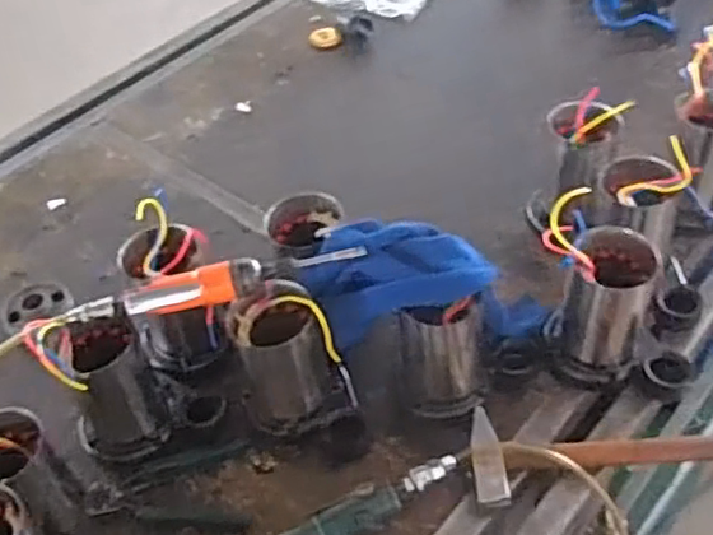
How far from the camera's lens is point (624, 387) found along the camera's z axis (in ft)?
3.05

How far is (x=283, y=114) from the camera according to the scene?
138.3 cm

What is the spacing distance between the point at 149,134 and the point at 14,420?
1.938 feet

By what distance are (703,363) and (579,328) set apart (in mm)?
1018

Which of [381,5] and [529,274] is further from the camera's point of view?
[381,5]

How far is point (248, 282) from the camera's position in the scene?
0.85m

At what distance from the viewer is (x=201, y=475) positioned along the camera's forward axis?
926 millimetres

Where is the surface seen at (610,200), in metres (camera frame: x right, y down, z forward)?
(0.302, -0.080, 0.966)

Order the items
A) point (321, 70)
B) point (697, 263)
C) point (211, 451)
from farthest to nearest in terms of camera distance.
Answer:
point (321, 70) > point (697, 263) > point (211, 451)

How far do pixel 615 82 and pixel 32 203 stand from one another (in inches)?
38.04

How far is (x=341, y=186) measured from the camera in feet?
4.17

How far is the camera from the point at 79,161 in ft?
4.31

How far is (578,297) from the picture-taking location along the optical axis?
0.88m

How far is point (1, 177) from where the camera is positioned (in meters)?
1.31

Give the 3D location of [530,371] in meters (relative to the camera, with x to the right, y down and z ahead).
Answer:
(0.205, 0.122, 0.959)

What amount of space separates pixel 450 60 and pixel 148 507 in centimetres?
94.0

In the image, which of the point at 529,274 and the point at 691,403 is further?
the point at 691,403

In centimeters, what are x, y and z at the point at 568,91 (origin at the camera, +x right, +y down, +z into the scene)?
(36.4, -30.3, 139.5)

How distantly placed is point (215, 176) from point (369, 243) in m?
0.49

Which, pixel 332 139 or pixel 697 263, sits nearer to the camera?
pixel 697 263

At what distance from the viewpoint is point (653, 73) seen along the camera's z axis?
1.37 metres

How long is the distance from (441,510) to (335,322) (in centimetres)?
23.0

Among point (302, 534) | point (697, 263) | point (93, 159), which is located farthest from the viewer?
point (93, 159)
